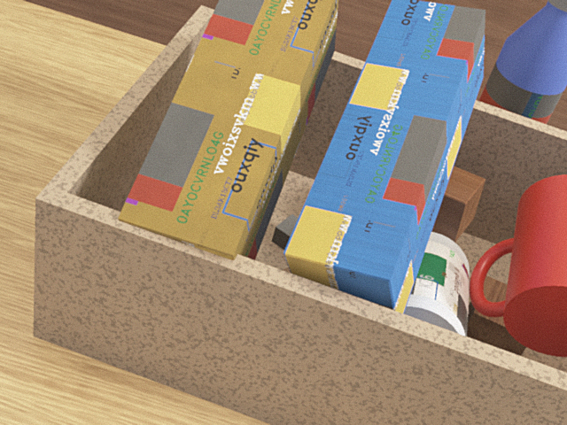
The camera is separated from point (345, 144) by 47.6 cm.
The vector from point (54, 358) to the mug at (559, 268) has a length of 31.6 cm.
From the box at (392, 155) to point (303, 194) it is 22.3 cm.
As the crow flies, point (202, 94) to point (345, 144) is 8.9 cm.
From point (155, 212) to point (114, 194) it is 10.8 cm.
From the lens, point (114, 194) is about 54.8 cm away.
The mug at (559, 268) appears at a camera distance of 47.8 cm.
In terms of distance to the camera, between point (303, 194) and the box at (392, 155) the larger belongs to point (303, 194).
